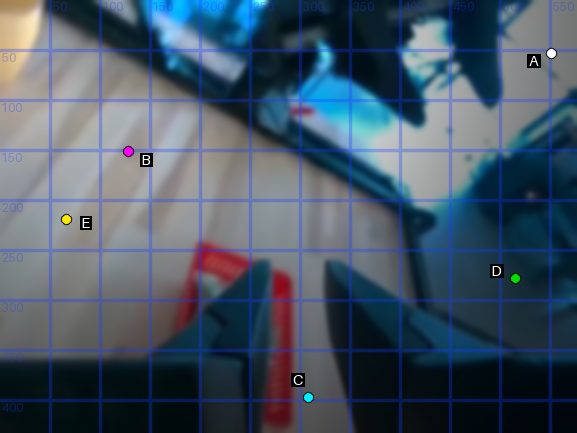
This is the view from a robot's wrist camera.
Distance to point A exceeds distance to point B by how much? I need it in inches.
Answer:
123.1 inches
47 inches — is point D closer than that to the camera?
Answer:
no
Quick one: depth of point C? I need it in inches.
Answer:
16.2 inches
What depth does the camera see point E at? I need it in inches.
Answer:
14.7 inches
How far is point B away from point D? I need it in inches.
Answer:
121.0 inches
